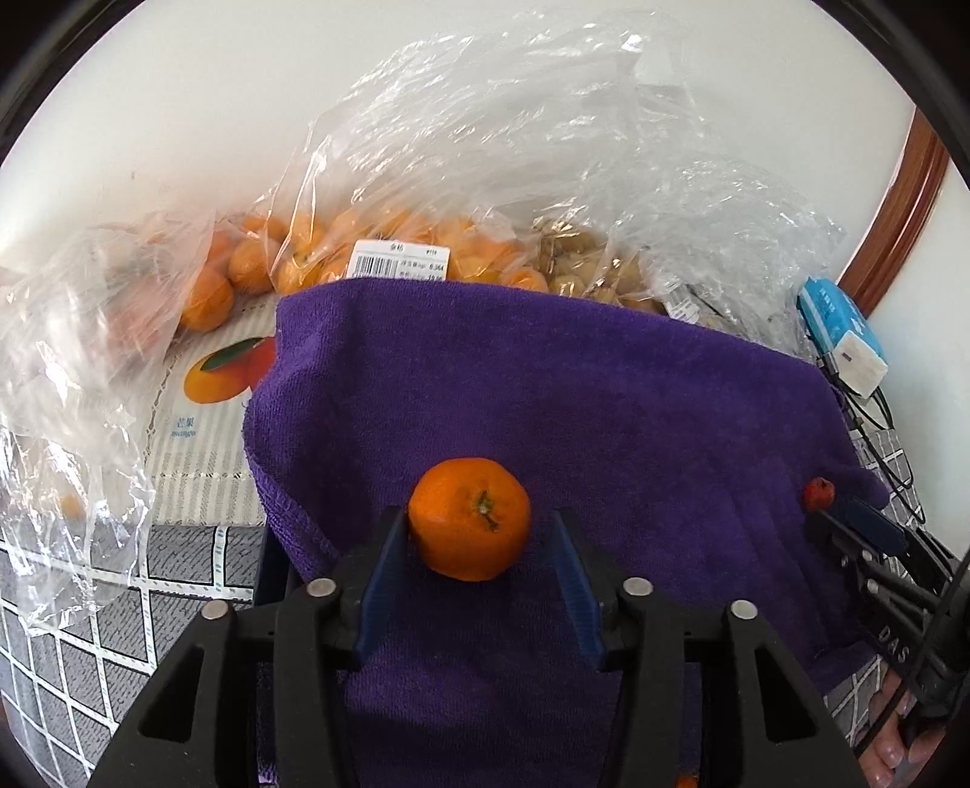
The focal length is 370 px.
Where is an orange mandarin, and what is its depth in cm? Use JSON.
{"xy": [468, 516], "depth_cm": 10.6}
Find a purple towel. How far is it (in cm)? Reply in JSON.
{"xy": [545, 393], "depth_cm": 18.0}
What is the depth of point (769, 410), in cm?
19.7
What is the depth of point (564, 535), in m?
0.099
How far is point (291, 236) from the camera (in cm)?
18.2
